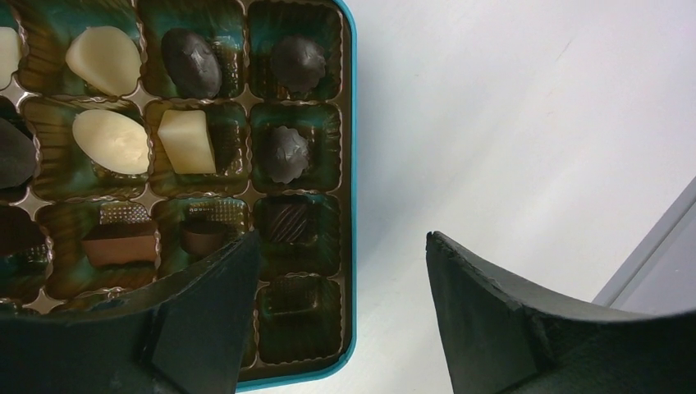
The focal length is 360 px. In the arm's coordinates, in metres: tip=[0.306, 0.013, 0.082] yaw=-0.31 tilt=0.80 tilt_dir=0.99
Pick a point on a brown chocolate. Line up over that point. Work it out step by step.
Brown chocolate: at (116, 242)
Going straight down, the gripper lands at: (330, 227)
Gap right in the picture ≈ -0.099 m
Gap up in the picture ≈ -0.006 m
Picture right, in the arm's axes = (cos(yaw), sin(yaw)) = (cos(-0.31), sin(-0.31)) = (0.952, -0.305)
Picture up, in the arm's axes = (-sin(yaw), cos(yaw)) = (0.305, 0.952)
Move = gap right × picture right + gap up × picture up = -0.099 × (0.952, -0.305) + (-0.006) × (0.305, 0.952) = (-0.096, 0.024) m
Target = tip + move = (0.306, 0.013) + (-0.096, 0.024) = (0.210, 0.037) m
Distance to move = √((-0.096)² + 0.024²) = 0.099 m
Already lined up (within 0.02 m)? 0.099 ≥ 0.02, so no
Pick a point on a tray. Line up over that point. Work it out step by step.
Tray: at (75, 196)
Going straight down, the gripper lands at: (330, 227)
Gap right in the picture ≈ -0.114 m
Gap up in the picture ≈ 0.016 m
Picture right, in the arm's axes = (cos(yaw), sin(yaw)) = (cos(-0.31), sin(-0.31)) = (0.952, -0.305)
Picture up, in the arm's axes = (-sin(yaw), cos(yaw)) = (0.305, 0.952)
Move = gap right × picture right + gap up × picture up = -0.114 × (0.952, -0.305) + 0.016 × (0.305, 0.952) = (-0.104, 0.050) m
Target = tip + move = (0.306, 0.013) + (-0.104, 0.050) = (0.202, 0.063) m
Distance to move = √((-0.104)² + 0.050²) = 0.115 m
Already lined up (within 0.02 m)? 0.115 ≥ 0.02, so no
